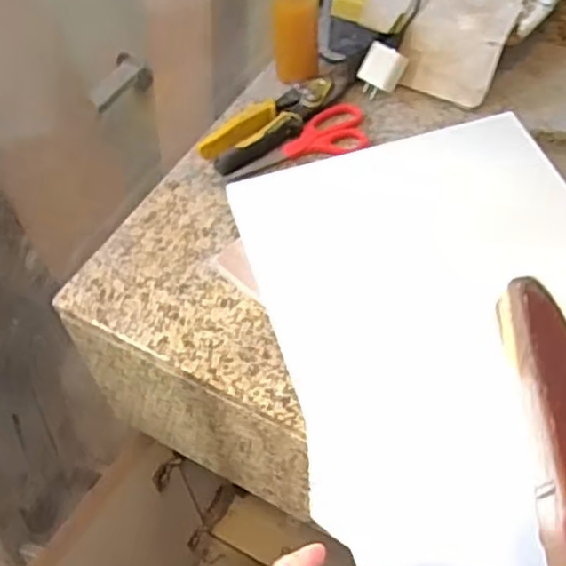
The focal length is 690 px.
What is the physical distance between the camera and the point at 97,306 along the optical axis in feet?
2.075

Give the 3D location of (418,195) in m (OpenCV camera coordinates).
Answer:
(0.133, -0.086, 0.674)

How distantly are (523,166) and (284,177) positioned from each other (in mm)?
232

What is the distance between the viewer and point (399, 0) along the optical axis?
763 mm

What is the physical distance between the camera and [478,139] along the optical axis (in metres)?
0.681

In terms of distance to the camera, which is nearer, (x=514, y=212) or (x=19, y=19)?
(x=514, y=212)

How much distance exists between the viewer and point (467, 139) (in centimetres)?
68.6

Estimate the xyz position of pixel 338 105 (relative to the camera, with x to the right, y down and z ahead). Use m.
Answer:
(0.062, -0.197, 0.764)

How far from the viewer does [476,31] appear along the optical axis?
74.4 cm

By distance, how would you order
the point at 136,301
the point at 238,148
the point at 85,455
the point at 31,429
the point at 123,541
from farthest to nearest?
the point at 85,455
the point at 31,429
the point at 123,541
the point at 238,148
the point at 136,301

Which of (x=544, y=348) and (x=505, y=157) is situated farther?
(x=505, y=157)

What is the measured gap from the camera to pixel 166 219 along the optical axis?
2.268 feet

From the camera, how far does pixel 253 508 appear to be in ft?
4.045

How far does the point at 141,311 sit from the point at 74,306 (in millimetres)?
62

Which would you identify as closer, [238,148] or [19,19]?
[238,148]

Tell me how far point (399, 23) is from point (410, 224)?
0.243 meters

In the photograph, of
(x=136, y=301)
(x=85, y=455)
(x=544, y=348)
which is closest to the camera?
(x=544, y=348)

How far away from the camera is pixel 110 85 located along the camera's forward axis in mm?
1259

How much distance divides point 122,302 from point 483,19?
0.484m

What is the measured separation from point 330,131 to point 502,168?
7.37 inches

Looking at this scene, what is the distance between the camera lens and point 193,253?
0.666 m

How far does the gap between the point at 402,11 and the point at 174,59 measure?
323mm

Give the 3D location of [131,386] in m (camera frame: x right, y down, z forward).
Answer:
(-0.157, 0.108, 0.721)
